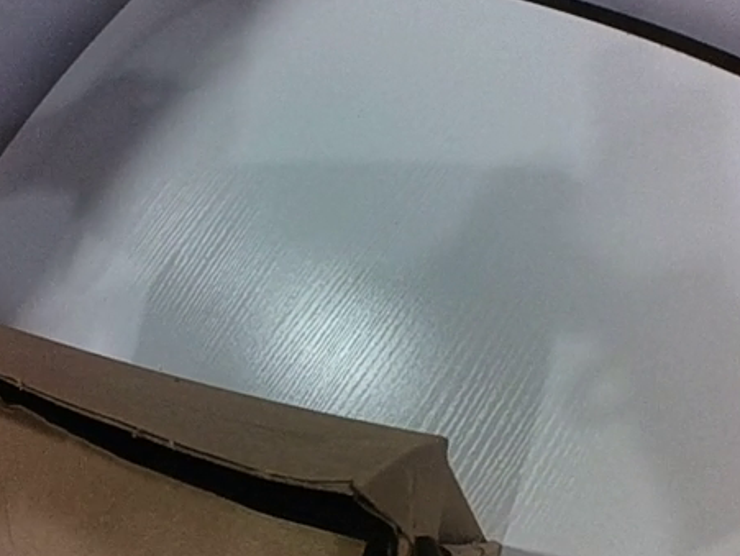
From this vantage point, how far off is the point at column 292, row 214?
15.1 inches
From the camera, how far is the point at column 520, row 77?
14.6 inches
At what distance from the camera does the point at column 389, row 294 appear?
13.3 inches
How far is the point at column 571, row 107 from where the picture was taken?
13.7 inches
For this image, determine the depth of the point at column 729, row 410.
9.8 inches
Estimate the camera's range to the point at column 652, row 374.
10.6 inches
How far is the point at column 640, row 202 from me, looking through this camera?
12.1 inches
